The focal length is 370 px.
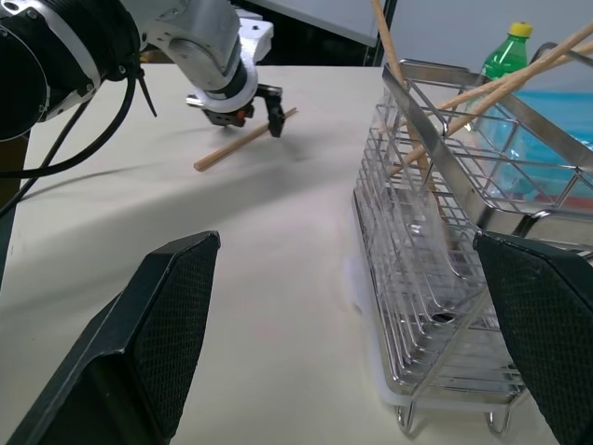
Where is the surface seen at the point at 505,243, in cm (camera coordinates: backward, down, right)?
(-8.9, 0.5, 5.1)

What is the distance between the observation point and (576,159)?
7.45 inches

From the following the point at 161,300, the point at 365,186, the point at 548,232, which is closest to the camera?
the point at 161,300

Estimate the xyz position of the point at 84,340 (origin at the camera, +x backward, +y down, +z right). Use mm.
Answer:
(-58, 19, -34)

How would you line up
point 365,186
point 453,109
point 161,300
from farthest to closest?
point 365,186 > point 453,109 > point 161,300

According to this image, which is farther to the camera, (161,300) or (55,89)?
(55,89)

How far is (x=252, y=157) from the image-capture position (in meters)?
0.439

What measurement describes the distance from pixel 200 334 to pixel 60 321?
19.7cm

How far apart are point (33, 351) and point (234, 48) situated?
28.4 centimetres

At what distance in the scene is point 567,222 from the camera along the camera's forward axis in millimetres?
133

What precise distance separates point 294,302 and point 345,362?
2.22 inches

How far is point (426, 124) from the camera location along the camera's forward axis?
187 mm

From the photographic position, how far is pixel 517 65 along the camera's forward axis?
1.756ft

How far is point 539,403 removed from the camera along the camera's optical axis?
0.074m

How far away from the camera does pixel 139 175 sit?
0.374 meters

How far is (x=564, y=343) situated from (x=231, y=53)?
1.101 feet

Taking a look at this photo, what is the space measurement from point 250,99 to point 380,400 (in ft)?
1.016

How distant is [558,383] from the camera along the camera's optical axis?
0.069 meters

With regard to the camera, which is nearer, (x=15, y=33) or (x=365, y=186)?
(x=15, y=33)

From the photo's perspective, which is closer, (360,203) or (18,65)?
(18,65)

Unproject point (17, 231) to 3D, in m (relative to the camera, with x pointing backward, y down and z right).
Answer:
(-0.288, 0.007, -0.224)

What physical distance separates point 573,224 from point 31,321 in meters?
0.290

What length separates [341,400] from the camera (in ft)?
0.692
